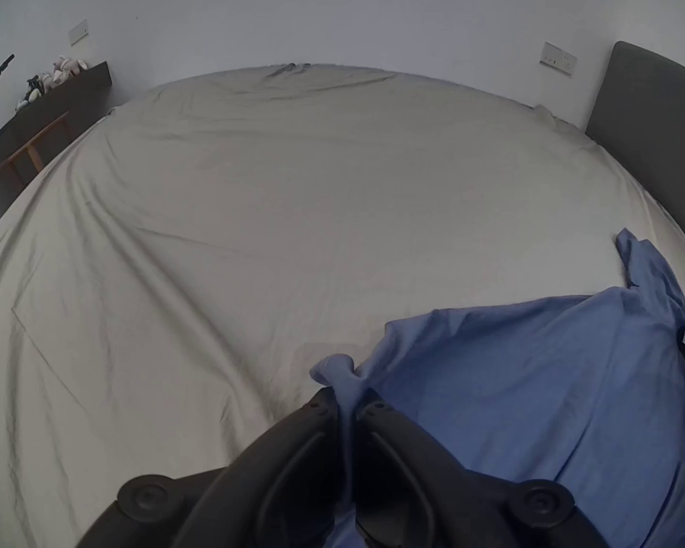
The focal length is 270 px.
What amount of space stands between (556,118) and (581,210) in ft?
2.861

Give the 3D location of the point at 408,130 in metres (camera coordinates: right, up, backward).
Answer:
(0.119, 0.262, -0.442)

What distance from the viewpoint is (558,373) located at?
0.165m

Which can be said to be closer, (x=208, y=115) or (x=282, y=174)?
(x=282, y=174)

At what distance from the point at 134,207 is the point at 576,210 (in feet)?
2.169

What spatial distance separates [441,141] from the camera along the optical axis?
0.421m

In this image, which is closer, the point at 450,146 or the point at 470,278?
the point at 470,278

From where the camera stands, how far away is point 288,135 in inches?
16.04

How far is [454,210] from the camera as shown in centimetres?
29.6

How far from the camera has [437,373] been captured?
0.173 metres

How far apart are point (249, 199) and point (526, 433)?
0.345 metres

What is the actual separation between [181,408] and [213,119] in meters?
0.551

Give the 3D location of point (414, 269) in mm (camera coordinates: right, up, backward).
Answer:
(65, 4, -238)

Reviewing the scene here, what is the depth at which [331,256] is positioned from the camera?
0.803 feet

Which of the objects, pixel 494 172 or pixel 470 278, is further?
pixel 494 172

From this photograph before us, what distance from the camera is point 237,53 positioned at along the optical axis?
79.2 centimetres

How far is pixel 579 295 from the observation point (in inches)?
8.58

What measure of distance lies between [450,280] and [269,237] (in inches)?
6.86

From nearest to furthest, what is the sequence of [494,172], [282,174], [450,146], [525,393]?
[525,393]
[282,174]
[494,172]
[450,146]

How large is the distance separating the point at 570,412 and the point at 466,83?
1123 mm

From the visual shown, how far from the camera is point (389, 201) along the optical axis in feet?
0.981

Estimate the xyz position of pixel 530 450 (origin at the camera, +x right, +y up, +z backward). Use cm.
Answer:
(13.1, -12.4, -13.3)

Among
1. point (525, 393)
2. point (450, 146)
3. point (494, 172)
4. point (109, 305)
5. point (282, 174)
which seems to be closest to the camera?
point (525, 393)
